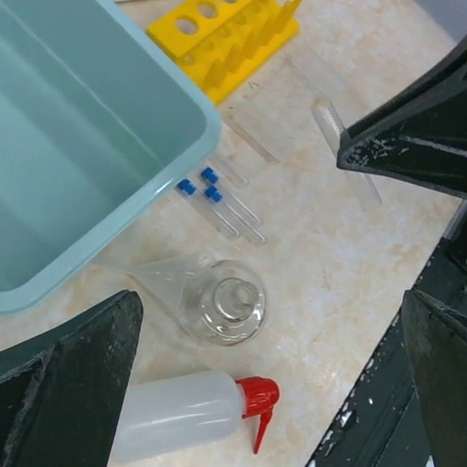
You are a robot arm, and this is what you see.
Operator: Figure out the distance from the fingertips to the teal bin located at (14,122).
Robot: The Euclidean distance from the gripper fingertips to the teal bin located at (14,122) is 38.8cm.
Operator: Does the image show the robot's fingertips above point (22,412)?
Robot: Yes.
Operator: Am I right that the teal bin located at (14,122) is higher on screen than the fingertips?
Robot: Yes.
